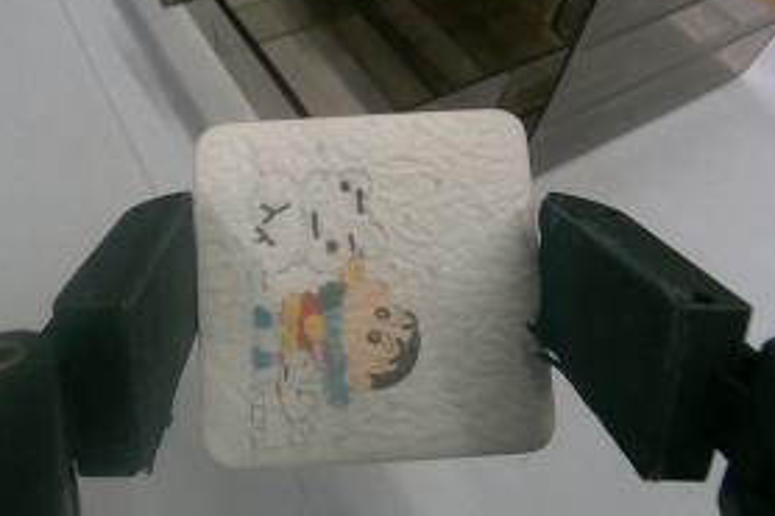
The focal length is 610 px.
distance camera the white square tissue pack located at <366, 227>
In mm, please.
I'd estimate 87 millimetres.

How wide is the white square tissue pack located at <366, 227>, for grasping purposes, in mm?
It measures about 48 millimetres.

